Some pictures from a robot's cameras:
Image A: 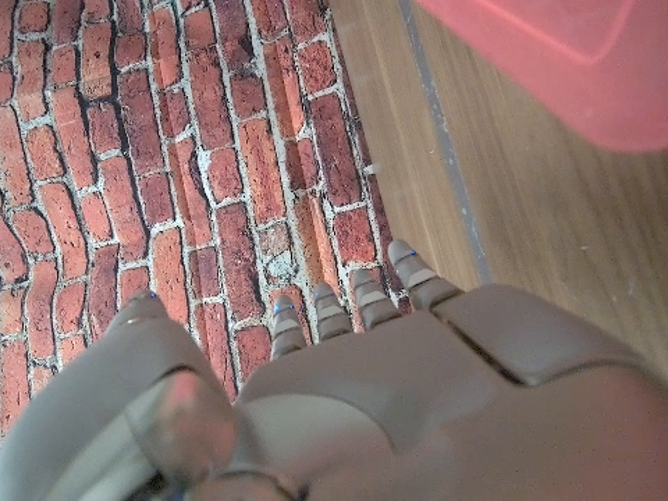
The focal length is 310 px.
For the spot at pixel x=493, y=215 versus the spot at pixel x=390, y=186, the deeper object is the spot at pixel x=390, y=186.
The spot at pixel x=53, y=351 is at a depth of 51cm.
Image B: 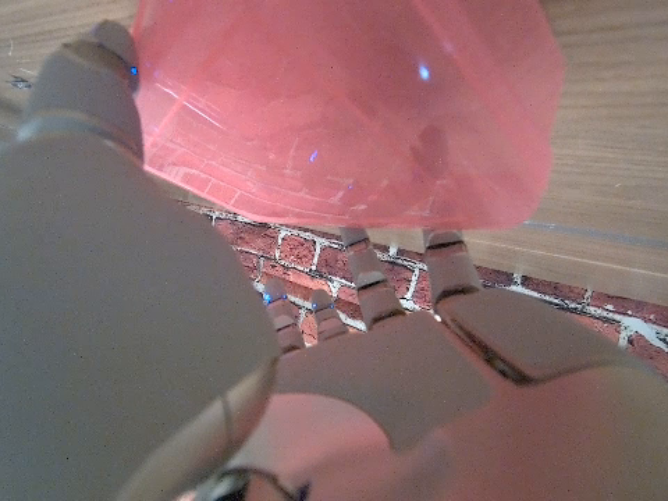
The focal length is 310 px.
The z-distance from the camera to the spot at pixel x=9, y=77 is 26cm.
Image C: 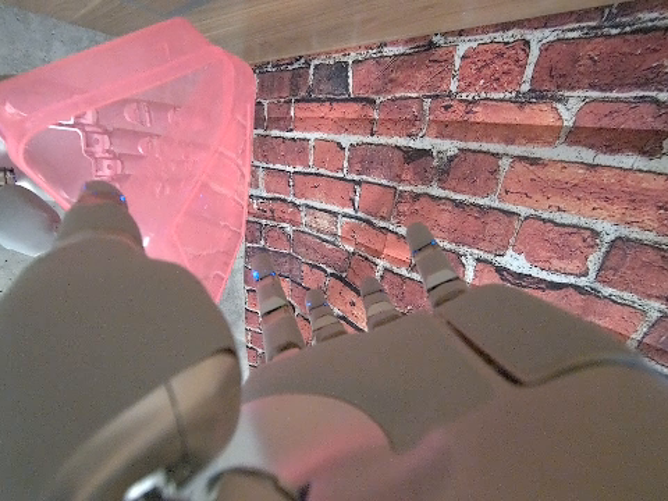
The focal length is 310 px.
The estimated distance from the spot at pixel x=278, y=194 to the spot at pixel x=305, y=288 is 24cm.
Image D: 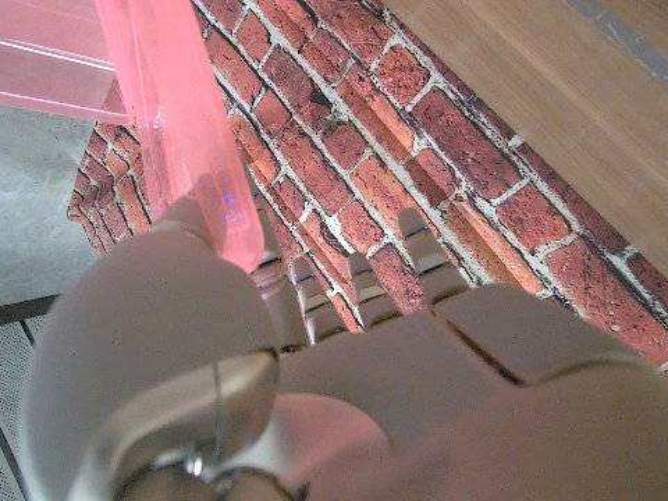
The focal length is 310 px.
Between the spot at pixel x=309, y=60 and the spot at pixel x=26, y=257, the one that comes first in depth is the spot at pixel x=309, y=60.
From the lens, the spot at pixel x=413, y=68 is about 53cm away.
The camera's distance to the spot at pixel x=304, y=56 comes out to 59cm.
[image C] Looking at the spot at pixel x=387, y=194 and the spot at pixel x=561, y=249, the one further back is the spot at pixel x=387, y=194.
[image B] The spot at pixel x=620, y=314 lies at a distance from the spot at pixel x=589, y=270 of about 16cm.
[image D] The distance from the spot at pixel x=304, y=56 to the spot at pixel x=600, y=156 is 47cm.
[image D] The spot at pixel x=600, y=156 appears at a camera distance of 36cm.
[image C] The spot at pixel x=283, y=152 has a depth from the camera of 75cm.
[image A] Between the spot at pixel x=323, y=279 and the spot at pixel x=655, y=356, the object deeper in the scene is the spot at pixel x=323, y=279.
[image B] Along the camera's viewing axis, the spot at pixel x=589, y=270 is 41cm out.
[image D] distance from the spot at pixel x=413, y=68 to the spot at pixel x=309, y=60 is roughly 19cm
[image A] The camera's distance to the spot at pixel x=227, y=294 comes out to 52cm.
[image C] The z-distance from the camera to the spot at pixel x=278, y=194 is 79cm.
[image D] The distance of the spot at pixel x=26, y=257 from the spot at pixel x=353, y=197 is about 126cm.
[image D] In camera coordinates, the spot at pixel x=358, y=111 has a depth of 57cm.
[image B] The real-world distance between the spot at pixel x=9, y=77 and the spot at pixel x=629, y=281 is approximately 69cm.
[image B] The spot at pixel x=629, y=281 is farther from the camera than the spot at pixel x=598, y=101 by 27cm.
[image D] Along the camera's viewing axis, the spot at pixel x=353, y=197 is 57cm out.
